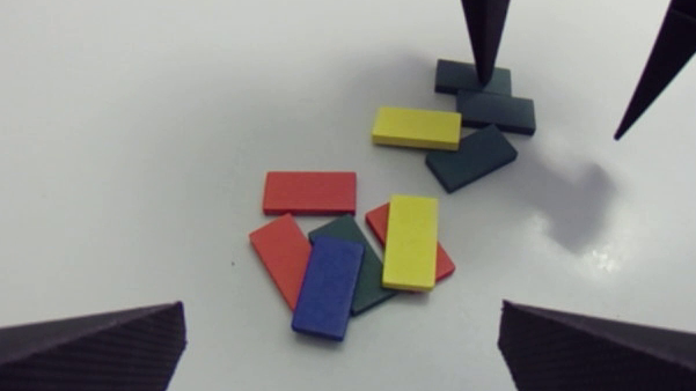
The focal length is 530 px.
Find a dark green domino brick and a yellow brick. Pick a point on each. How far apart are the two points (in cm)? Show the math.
Dark green domino brick: at (486, 150), depth ≈ 24.9 cm
Yellow brick: at (404, 127), depth ≈ 25.5 cm
Gap across the image ≈ 4.1 cm
Depth gap = 25.5 - 24.9 = 0.6 cm
Straight-line distance = √(gap across the image² + depth gap²) = √(4.1² + 0.6²) = 4.1 cm
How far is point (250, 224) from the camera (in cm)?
23.6
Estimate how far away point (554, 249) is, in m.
0.22
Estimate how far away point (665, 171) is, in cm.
24.5
